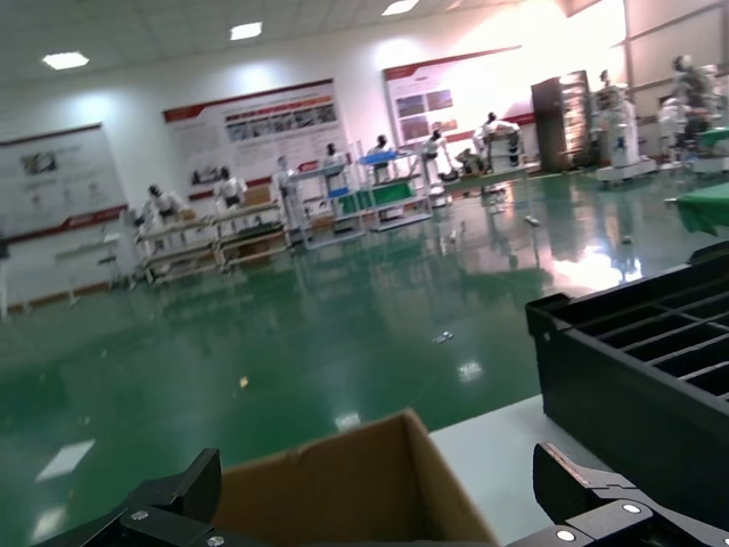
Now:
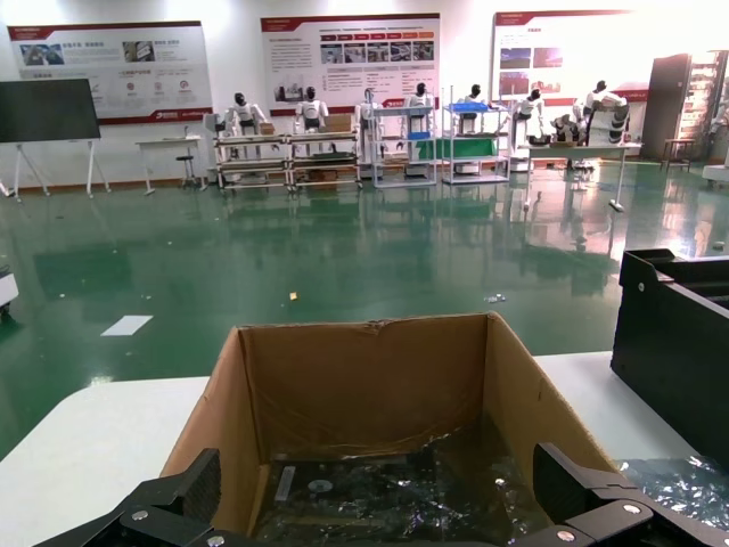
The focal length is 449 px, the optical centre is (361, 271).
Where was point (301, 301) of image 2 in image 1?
[256, 381]
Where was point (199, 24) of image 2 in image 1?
[100, 127]
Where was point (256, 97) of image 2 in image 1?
[171, 185]
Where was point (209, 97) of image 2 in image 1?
[122, 194]
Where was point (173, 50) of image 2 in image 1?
[76, 156]
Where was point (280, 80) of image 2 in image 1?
[192, 165]
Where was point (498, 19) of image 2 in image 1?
[387, 75]
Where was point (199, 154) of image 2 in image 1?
[122, 253]
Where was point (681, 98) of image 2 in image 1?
[561, 115]
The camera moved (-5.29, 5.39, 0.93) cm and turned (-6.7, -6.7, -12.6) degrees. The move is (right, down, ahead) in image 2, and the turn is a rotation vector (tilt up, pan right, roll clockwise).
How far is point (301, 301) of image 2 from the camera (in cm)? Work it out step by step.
Match in image 1: (256, 381)
Lens distortion: small
Without the rotation = (256, 381) rotated by (6.7, 6.7, 12.6) degrees = (296, 307)
Parallax in y = 307 − 301 = 6 px, too small to triangulate
Depth by eye ≈ 282.4 cm
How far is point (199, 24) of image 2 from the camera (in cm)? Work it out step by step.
Match in image 1: (100, 127)
Lens distortion: small
Without the rotation = (100, 127) rotated by (6.7, 6.7, 12.6) degrees = (197, 28)
Parallax in y = 28 − 24 = 4 px, too small to triangulate
Depth by eye ≈ 588.6 cm
